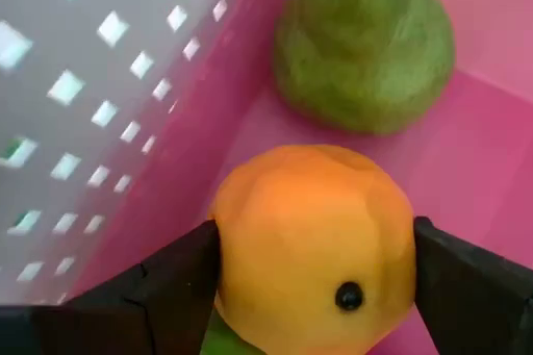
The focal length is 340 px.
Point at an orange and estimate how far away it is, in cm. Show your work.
Position in the image: (311, 212)
Opposite edges: (222, 250), (413, 250)
Span in pixels = 413 − 222 = 191 px
Real span ≈ 5.2 cm
Depth = focal length × real span ÷ span in pixels = 340 × 5.2 ÷ 191 = 9.3 cm
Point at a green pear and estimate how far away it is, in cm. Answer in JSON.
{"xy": [364, 48], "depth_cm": 11.7}
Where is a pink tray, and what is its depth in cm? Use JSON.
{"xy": [497, 163], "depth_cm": 17.6}
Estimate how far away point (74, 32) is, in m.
0.08
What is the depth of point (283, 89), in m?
0.16
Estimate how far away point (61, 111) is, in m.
0.09
